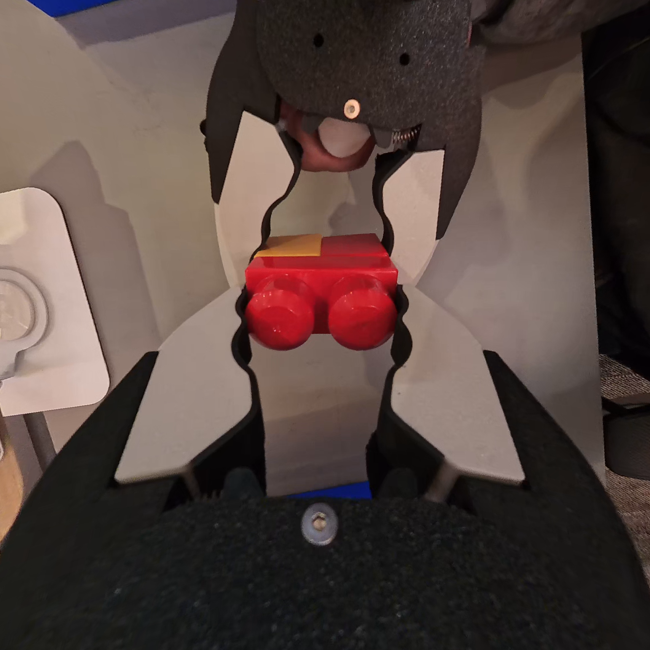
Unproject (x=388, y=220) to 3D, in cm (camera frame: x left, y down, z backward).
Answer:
(-3.0, -5.0, -14.2)

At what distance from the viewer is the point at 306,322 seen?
0.374 ft

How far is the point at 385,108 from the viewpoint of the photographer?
11.1 centimetres

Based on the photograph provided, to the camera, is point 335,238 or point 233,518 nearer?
point 233,518

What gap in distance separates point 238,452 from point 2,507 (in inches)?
10.57

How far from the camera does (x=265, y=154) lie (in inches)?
4.86

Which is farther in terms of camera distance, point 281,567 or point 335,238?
point 335,238

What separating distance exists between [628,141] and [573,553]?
1.196ft

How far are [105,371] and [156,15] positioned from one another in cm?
33.9

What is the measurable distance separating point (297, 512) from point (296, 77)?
131 mm

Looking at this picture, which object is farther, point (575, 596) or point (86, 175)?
point (86, 175)

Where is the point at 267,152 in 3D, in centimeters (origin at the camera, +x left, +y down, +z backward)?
(2.4, -7.2, -12.3)

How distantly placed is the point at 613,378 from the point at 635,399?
0.098 m

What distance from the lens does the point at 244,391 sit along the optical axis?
0.256 feet

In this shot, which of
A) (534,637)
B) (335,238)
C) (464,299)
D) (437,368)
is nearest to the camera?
(534,637)

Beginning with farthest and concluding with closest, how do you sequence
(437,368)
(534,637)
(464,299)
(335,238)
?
1. (464,299)
2. (335,238)
3. (437,368)
4. (534,637)

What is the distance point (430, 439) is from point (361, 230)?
242 millimetres

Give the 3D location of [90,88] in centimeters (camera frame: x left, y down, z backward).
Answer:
(21.7, -22.0, -27.2)

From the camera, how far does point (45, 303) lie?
312mm

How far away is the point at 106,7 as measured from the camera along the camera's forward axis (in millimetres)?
257

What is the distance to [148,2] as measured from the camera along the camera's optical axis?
0.254 meters

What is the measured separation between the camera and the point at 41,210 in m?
0.296

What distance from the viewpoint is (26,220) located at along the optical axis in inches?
11.77
